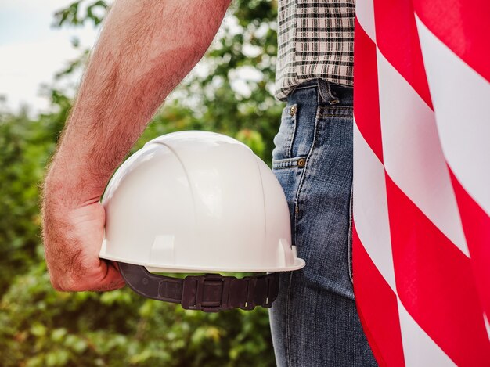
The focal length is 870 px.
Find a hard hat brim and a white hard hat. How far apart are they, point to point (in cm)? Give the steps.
Hard hat brim: at (201, 268), depth ≈ 97.3 cm
White hard hat: at (197, 210), depth ≈ 97.8 cm
Gap in the image plane ≈ 6.6 cm
Depth gap = 97.8 − 97.3 = 0.5 cm
Total distance = √(gap in the image plane² + depth gap²) = √(6.6² + 0.5²) = 6.6 cm
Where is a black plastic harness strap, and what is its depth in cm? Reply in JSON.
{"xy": [203, 289], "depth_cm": 99.1}
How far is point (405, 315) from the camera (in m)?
0.851
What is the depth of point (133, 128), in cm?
98.9
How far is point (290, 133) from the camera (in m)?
1.107
